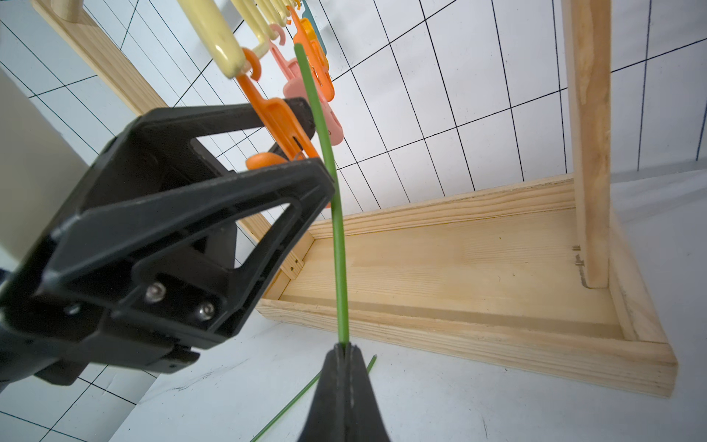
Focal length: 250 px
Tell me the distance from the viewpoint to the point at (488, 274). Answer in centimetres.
34.7 cm.
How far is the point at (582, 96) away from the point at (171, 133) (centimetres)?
25.5 cm.
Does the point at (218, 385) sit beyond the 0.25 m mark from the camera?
Yes.
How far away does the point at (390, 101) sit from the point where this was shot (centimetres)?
44.5 cm.
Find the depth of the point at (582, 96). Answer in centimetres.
17.3 cm.
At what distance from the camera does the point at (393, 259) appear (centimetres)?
46.9 cm.
